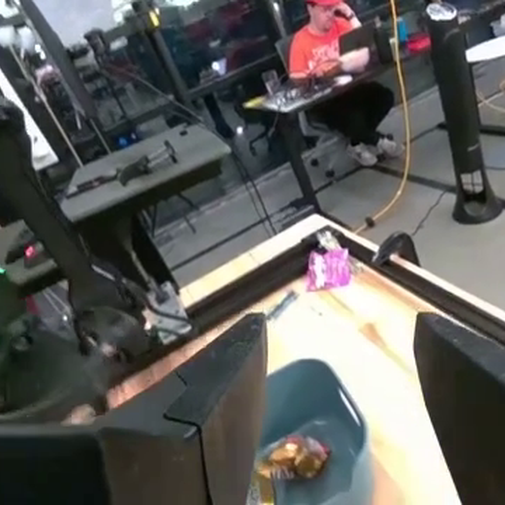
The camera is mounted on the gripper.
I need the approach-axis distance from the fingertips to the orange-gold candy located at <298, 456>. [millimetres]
250mm
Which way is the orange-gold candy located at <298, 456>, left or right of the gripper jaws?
left
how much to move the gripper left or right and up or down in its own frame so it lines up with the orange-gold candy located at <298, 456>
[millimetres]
left: 18mm, down: 288mm
